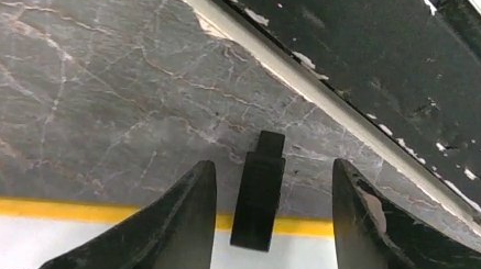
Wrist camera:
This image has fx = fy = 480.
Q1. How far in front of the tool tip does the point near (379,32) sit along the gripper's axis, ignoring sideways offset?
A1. 2.9 centimetres in the pointing direction.

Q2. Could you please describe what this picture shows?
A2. A small black object with a narrower end lies between two dark gripper fingers, across a yellow stripe that separates a grey marbled surface from a white area.

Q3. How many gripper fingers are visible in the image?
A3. Two gripper fingers.

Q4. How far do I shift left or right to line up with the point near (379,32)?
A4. Roughly 3.2 centimetres to the right.

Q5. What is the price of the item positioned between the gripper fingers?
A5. The photo cannot tell.

